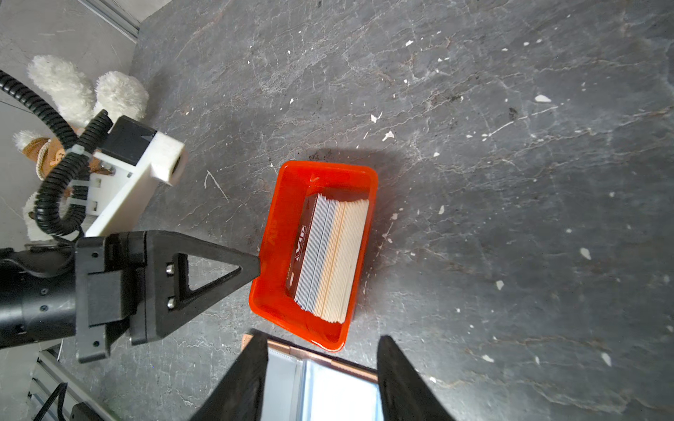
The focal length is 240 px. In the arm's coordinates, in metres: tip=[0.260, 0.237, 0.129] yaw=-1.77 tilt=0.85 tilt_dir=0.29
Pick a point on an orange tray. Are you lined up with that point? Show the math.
Orange tray: at (305, 177)
Going straight down, the gripper lands at: (386, 309)
Error right in the image ~ -0.063 m
Error up in the image ~ 0.112 m
Image right, in the arm's axes = (cos(yaw), sin(yaw)) = (cos(-1.77), sin(-1.77)) = (-0.198, -0.980)
Image up, in the arm's axes = (-sin(yaw), cos(yaw)) = (0.980, -0.198)
Move = error right * image right + error up * image up = -0.063 * (-0.198, -0.980) + 0.112 * (0.980, -0.198) = (0.122, 0.040) m
New position = tip + move = (0.260, 0.237) + (0.122, 0.040) = (0.382, 0.277) m
Distance to move = sqrt(0.122**2 + 0.040**2) = 0.128 m
Lined up (within 0.02 m)? 0.128 >= 0.02, so no
